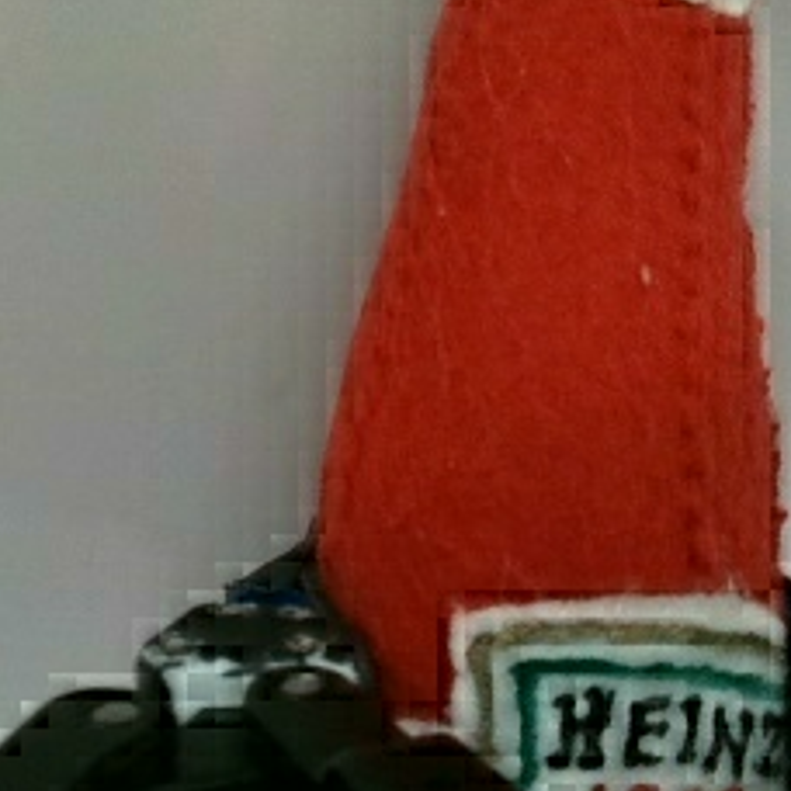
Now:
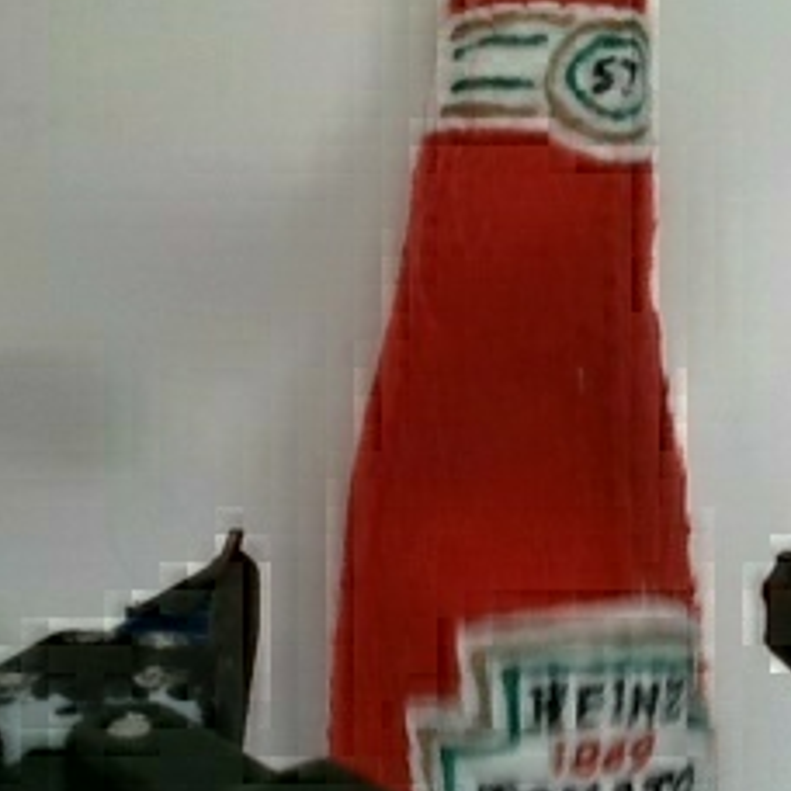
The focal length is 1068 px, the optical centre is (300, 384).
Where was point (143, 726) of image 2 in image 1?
on the gripper
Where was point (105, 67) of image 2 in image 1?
out of view
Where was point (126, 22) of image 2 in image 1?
out of view
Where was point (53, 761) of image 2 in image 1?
on the gripper
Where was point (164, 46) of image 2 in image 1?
out of view
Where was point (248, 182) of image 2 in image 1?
out of view
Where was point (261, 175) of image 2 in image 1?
out of view
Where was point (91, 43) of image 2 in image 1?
out of view
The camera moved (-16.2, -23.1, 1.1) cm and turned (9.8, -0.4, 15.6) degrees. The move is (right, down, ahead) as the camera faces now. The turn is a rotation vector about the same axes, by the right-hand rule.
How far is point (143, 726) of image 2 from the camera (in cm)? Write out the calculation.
Match in image 1: it moves with the camera, so can't triangulate
Estimated depth ≈ 10.1 cm
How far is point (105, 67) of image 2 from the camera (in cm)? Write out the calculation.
Match in image 1: out of view, so can't triangulate
Estimated depth ≈ 22.5 cm
